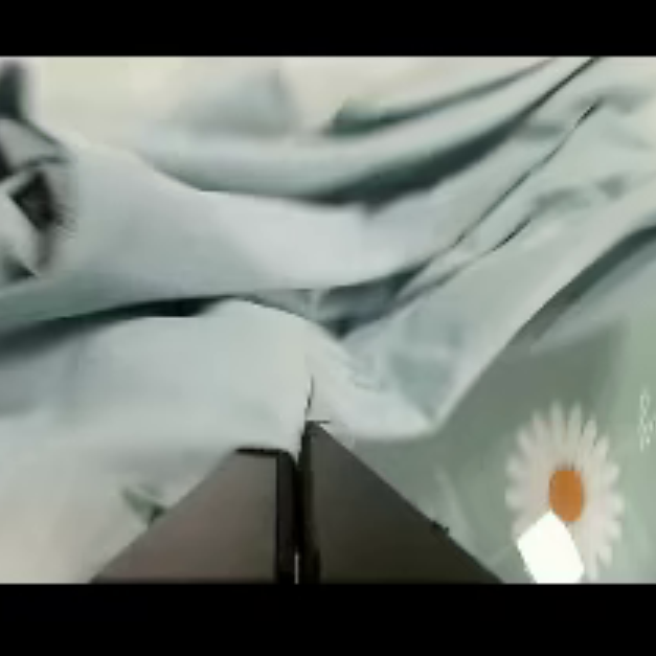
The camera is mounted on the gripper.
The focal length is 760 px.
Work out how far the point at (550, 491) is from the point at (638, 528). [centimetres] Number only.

9.7

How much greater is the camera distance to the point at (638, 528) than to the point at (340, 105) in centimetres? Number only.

12.3

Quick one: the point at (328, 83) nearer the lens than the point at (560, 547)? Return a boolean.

true

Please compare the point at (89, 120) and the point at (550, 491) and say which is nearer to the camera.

point at (89, 120)

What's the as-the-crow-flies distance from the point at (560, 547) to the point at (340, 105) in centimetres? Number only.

32.8

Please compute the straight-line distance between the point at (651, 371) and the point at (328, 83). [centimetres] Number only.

34.7

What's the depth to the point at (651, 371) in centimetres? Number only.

59.7

